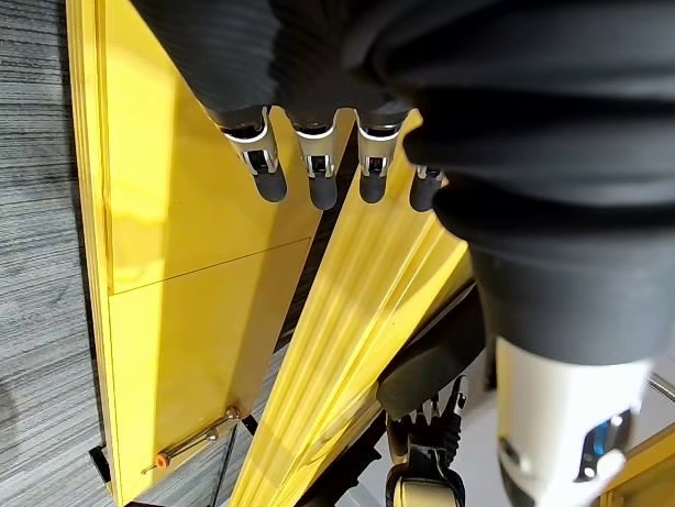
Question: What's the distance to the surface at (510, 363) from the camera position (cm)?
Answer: ~6.9 centimeters

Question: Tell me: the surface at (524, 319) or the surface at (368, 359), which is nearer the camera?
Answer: the surface at (524, 319)

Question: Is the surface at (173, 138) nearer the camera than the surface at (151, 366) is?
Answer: yes

